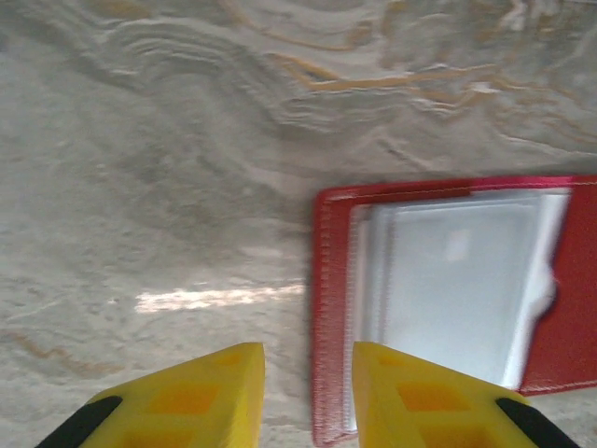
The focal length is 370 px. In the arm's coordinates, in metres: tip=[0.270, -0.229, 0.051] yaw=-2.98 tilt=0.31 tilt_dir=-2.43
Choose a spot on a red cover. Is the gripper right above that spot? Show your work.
Red cover: pixel (562, 357)
Where the gripper would land: (280, 296)
Error right in the picture: about 0.129 m
Error up in the picture: about -0.045 m
Picture right, in the arm's axes = (cos(yaw), sin(yaw)) = (cos(-2.98), sin(-2.98)) = (-0.987, -0.161)
Picture up, in the arm's axes = (-sin(yaw), cos(yaw)) = (0.161, -0.987)
Move = error right * picture right + error up * picture up = 0.129 * (-0.987, -0.161) + (-0.045) * (0.161, -0.987) = (-0.135, 0.024) m
Target = tip + move = (0.270, -0.229) + (-0.135, 0.024) = (0.135, -0.205) m
Distance to move = sqrt((-0.135)^2 + 0.024^2) = 0.137 m
Lined up (within 0.02 m)? 0.137 >= 0.02, so no
